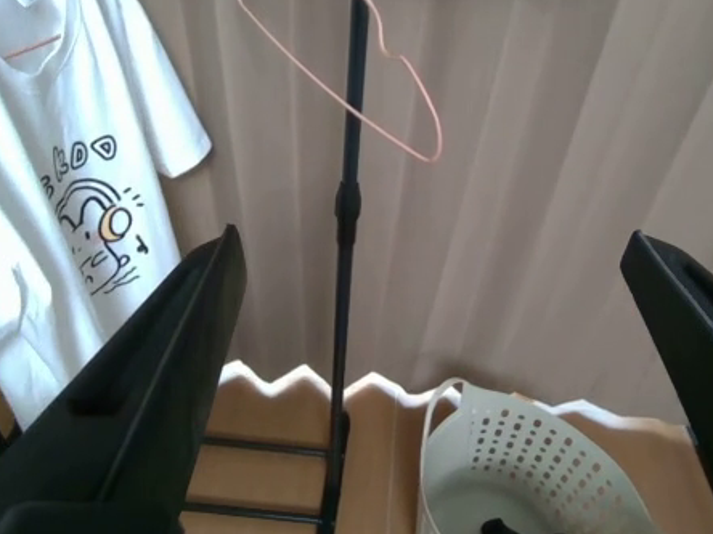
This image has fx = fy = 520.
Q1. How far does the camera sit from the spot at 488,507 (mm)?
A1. around 1156 mm

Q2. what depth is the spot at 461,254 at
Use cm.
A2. around 105.7 cm

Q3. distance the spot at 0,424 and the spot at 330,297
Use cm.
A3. around 80.9 cm

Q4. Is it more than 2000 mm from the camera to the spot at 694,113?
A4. no

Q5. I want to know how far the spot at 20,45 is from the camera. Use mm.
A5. around 581 mm

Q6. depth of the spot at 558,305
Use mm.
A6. around 1116 mm

